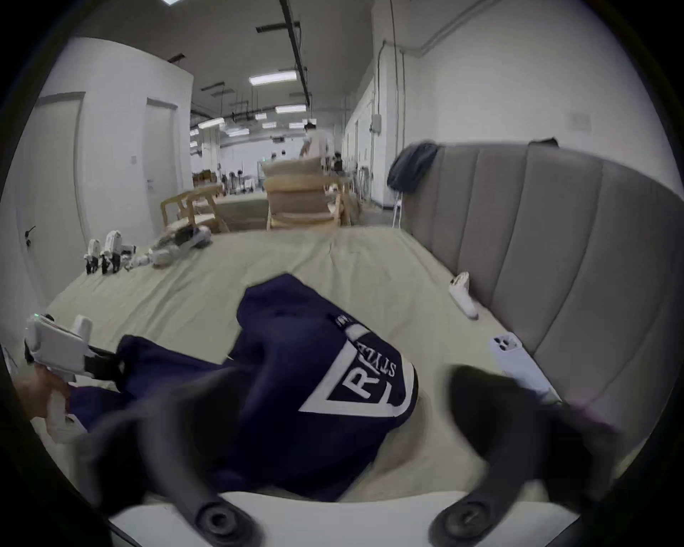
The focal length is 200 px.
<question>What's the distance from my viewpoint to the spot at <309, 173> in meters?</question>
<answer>roughly 1.065 meters</answer>
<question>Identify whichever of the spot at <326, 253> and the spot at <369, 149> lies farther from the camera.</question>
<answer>the spot at <369, 149></answer>
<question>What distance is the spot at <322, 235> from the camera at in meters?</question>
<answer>roughly 0.779 meters</answer>
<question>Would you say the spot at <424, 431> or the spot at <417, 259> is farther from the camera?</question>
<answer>the spot at <417, 259></answer>
